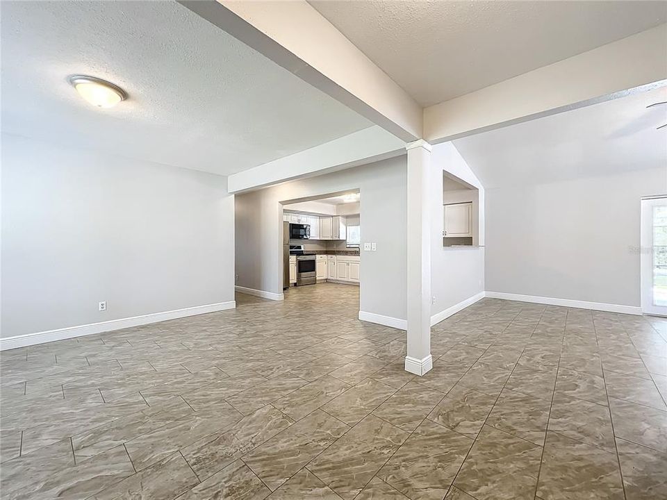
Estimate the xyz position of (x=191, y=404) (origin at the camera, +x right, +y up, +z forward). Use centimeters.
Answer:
(-106, -116, 209)

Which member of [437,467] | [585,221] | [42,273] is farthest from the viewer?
[585,221]

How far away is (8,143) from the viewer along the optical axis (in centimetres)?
321

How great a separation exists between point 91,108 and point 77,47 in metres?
1.04

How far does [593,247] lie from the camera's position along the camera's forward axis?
16.1ft

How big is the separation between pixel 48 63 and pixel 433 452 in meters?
3.60

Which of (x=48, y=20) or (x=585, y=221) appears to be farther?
(x=585, y=221)

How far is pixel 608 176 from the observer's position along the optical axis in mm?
4722

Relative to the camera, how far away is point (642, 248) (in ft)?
14.7

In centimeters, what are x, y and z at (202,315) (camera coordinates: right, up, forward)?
(-222, -111, 473)

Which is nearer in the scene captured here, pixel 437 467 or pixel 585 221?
pixel 437 467

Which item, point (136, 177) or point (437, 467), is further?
point (136, 177)

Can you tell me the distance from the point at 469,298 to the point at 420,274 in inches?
135

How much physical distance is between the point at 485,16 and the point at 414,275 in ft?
6.14

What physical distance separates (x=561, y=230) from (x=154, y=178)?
7136mm

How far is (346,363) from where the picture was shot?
2795mm

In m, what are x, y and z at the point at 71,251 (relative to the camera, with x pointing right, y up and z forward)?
(-3.40, -0.01, 3.62)

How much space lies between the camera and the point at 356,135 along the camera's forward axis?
3284mm

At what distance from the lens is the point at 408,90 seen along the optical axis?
2.32 metres

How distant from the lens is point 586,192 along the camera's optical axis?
16.2ft

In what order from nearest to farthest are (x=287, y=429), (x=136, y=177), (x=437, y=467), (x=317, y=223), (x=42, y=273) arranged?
(x=437, y=467), (x=287, y=429), (x=42, y=273), (x=136, y=177), (x=317, y=223)

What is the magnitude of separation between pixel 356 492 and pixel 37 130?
4.62 metres

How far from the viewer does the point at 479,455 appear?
1565 mm
